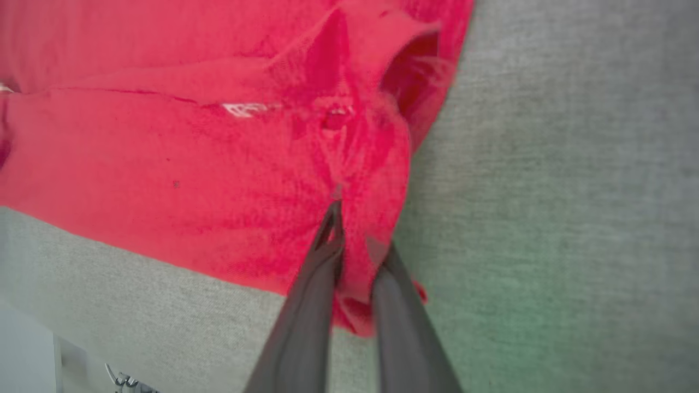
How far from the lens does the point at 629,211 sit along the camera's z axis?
0.234 feet

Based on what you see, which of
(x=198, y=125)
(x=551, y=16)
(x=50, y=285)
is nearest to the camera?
(x=551, y=16)

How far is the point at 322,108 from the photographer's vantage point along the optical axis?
9.2 centimetres

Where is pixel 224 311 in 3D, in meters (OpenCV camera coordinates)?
(-0.060, 0.057, 0.127)

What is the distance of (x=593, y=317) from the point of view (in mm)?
78

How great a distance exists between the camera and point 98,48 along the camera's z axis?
134 mm

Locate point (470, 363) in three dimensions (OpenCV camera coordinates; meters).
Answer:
(0.043, 0.060, 0.092)

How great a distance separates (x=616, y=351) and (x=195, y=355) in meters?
0.181

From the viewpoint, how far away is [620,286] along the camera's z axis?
74 millimetres

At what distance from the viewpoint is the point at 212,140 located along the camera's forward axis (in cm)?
11.1

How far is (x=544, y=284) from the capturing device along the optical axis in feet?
0.265

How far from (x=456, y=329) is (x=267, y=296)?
77 millimetres

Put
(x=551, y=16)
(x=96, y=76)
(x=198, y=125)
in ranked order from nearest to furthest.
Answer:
(x=551, y=16) < (x=198, y=125) < (x=96, y=76)

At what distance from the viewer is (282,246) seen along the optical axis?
10.7 centimetres

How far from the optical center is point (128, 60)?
0.127 meters

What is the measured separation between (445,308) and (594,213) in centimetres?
5.3

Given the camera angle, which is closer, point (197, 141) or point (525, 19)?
point (525, 19)

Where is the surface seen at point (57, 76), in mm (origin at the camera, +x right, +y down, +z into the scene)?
(-174, -70, 150)

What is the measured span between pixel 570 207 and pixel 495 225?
21 millimetres

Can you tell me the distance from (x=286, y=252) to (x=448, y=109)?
0.078 metres

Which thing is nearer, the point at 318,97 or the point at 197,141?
the point at 318,97

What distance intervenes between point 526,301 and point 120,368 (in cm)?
24.5

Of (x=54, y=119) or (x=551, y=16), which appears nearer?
(x=551, y=16)
